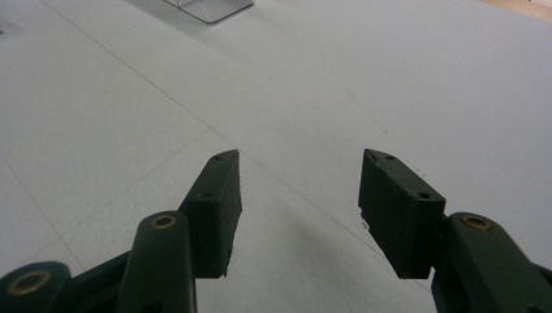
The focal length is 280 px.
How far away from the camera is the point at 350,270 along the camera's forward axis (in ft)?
0.42

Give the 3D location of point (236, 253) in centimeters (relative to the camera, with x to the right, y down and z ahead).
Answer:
(-1.8, 4.5, 13.0)

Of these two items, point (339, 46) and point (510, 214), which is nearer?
point (510, 214)

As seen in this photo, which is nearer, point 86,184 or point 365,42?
point 86,184

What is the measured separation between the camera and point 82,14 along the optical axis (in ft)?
0.81

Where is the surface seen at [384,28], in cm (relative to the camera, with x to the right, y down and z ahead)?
(9.7, -11.4, 25.1)

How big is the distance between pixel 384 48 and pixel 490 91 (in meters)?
0.08

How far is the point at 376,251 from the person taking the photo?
133 mm

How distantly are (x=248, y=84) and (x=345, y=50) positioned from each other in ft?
0.29

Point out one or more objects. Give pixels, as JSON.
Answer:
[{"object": "organizer", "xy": [208, 7]}]

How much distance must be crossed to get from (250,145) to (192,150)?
0.111 feet

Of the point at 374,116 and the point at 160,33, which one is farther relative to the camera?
the point at 160,33

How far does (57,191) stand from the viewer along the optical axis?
146 mm

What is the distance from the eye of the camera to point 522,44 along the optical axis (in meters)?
0.24

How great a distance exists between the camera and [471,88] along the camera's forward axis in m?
0.21

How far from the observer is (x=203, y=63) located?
0.21 m

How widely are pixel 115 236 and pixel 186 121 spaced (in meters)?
0.08

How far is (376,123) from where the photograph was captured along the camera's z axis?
0.18 m
